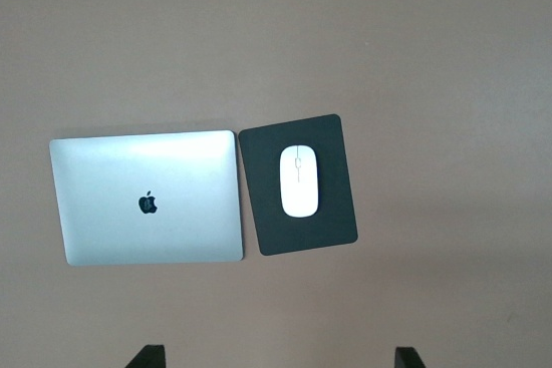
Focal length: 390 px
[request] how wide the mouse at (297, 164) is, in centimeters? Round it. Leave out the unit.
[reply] 6
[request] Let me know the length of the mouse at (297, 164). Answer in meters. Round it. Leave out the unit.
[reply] 0.11
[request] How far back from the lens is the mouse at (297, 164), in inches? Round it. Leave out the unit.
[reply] 24
